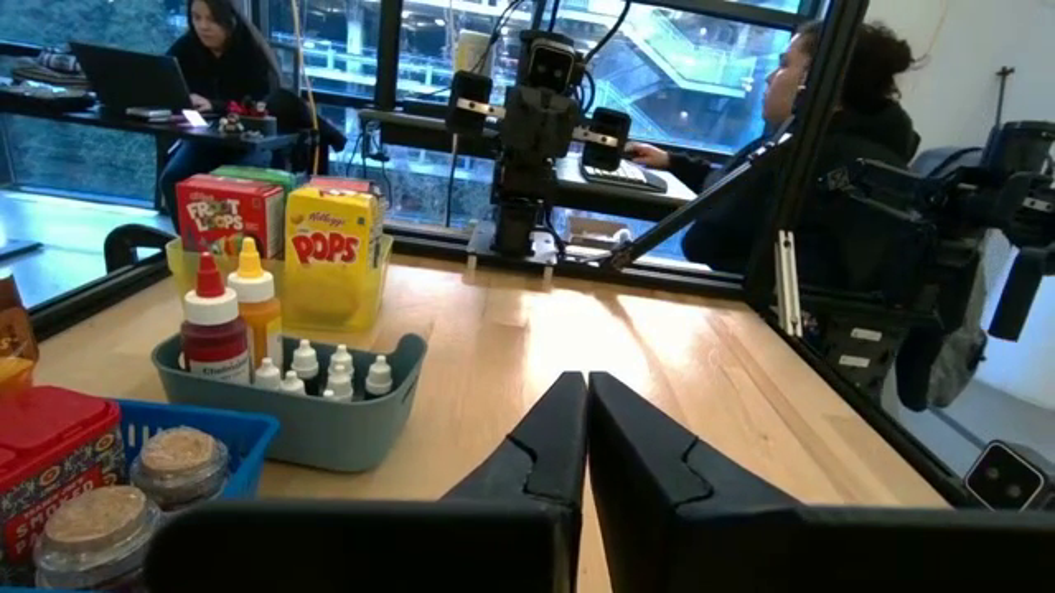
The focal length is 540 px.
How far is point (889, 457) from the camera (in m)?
0.450
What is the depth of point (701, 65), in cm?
339.8
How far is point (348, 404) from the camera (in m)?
0.309
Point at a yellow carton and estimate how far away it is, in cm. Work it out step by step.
Location: (335, 262)
Endpoints: (331, 330), (337, 189)
Span in pixels = sqrt((337 - 331)^2 + (330 - 189)^2) = 141 px
True span ≈ 13.2 cm
Distance = focal length * true span / span in pixels = 540 * 13.2 / 141 = 50.6 cm
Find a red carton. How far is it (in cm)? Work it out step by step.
Location: (233, 208)
Endpoints: (226, 254), (233, 178)
Span in pixels = sqrt((233 - 226)^2 + (254 - 178)^2) = 76 px
True span ≈ 6.6 cm
Distance = focal length * true span / span in pixels = 540 * 6.6 / 76 = 46.9 cm
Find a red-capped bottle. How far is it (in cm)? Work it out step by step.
Location: (215, 326)
Endpoints: (204, 252), (218, 378)
Span in pixels = sqrt((218 - 204)^2 + (378 - 252)^2) = 127 px
True span ≈ 7.6 cm
Distance = focal length * true span / span in pixels = 540 * 7.6 / 127 = 32.3 cm
